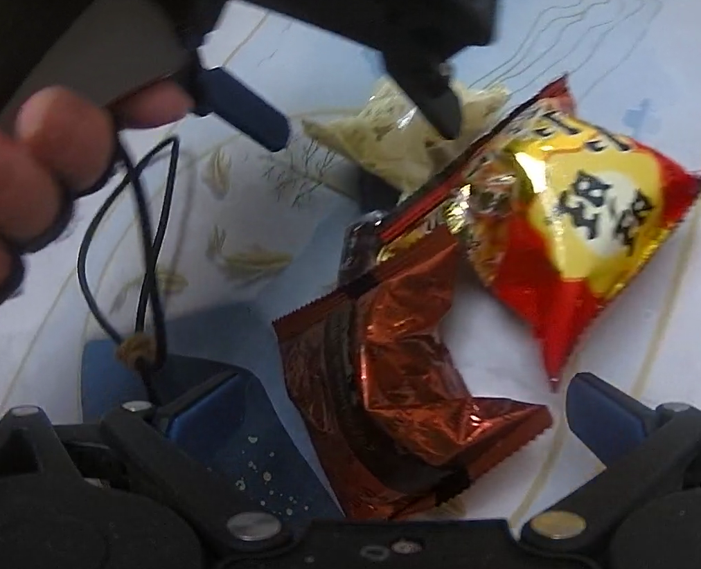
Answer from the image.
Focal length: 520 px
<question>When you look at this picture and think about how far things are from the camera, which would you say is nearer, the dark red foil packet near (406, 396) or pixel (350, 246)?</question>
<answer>the dark red foil packet near (406, 396)</answer>
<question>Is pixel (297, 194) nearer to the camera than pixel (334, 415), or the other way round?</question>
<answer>pixel (334, 415)</answer>
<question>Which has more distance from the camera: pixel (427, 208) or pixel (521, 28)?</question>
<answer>pixel (521, 28)</answer>
